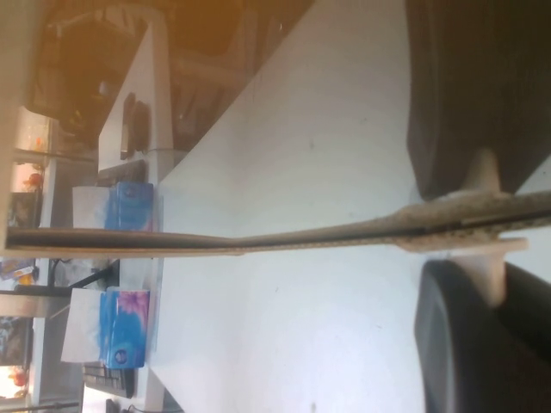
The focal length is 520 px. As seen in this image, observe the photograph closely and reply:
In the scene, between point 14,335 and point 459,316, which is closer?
point 459,316

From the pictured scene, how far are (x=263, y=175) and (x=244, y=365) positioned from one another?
20.4 cm

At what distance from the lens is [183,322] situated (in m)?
0.742

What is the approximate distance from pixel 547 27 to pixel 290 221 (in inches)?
10.80

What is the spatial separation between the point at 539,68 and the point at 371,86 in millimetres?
143

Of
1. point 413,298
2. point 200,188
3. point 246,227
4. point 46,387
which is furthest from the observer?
point 46,387

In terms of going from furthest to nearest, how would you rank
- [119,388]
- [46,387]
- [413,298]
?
[46,387], [119,388], [413,298]

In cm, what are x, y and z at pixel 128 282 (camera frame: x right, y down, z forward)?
(-28.7, 14.4, 107.1)

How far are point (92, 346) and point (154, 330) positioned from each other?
0.401 feet

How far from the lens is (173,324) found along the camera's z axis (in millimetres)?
782

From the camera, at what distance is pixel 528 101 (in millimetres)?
275

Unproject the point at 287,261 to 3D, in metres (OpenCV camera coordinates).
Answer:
(0.018, 0.047, 0.488)

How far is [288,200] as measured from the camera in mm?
496

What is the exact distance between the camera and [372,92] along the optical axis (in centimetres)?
39.6

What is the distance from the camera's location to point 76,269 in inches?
48.36

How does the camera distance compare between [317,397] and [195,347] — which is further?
[195,347]

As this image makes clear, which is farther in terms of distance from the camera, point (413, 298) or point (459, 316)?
point (413, 298)

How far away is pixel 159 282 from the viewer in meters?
0.858

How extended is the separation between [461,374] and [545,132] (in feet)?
0.749

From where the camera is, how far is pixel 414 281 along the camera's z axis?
342mm

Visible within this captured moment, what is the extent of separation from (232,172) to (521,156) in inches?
15.35

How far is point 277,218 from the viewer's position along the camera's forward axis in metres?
0.515

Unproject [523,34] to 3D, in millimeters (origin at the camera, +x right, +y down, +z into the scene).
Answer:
(136, -95, 280)
